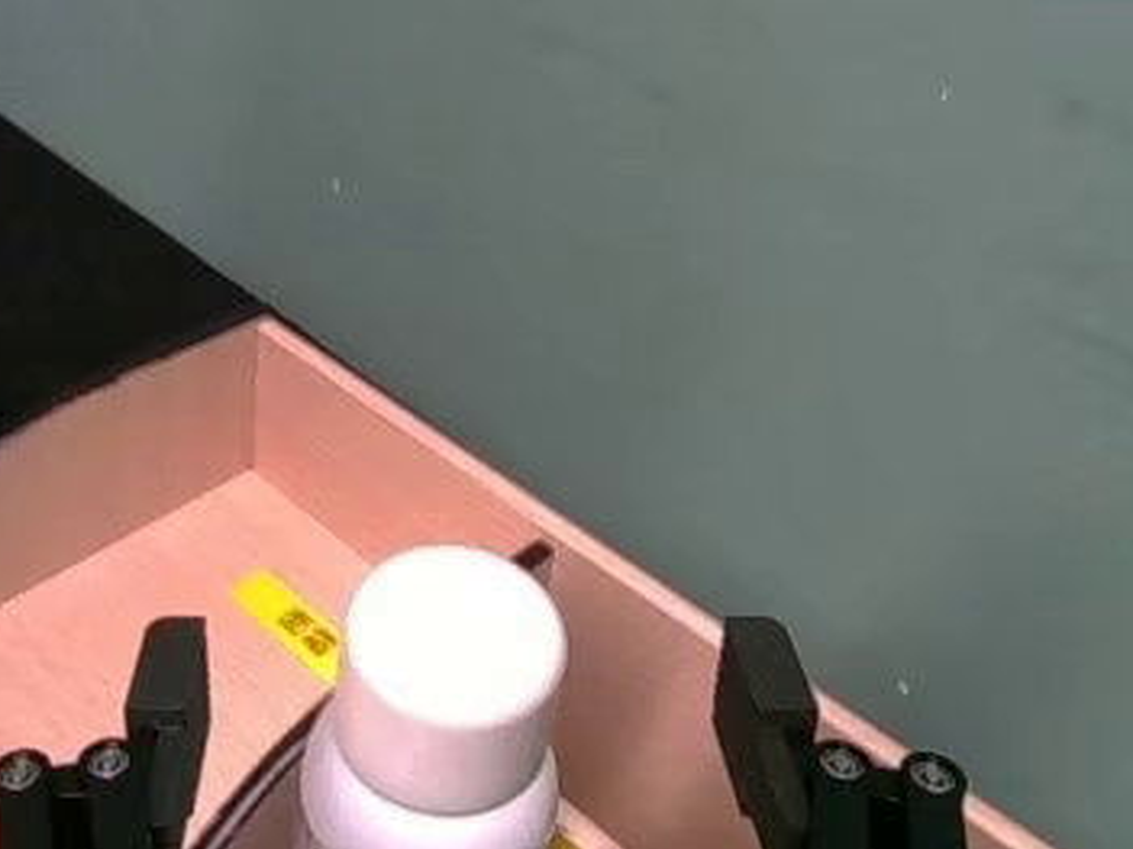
1. For a 0.02m opening, is the cap at (453, 640) narrow enough?
no
2. what is distance of the cap at (453, 640) to the camera
No need to be exact.
Roughly 0.19m from the viewpoint.
3. Not the pixel distance, the real one: how far is the cap at (453, 640) from the white bottle at (430, 769)? No need to be exact.
Close to 0.02m.
